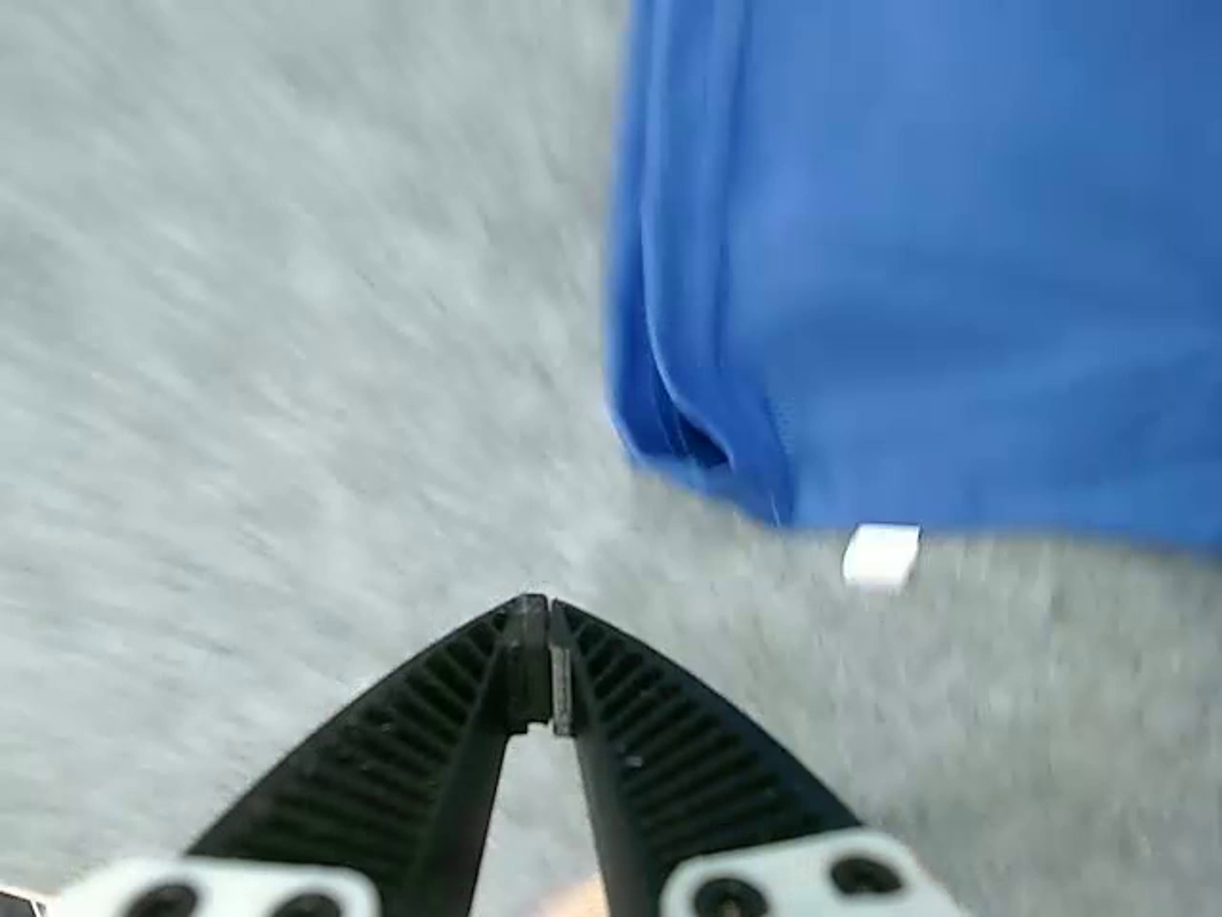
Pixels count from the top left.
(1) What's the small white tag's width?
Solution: 17 millimetres.
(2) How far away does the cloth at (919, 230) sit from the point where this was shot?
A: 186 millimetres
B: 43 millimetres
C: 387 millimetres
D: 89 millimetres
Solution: A
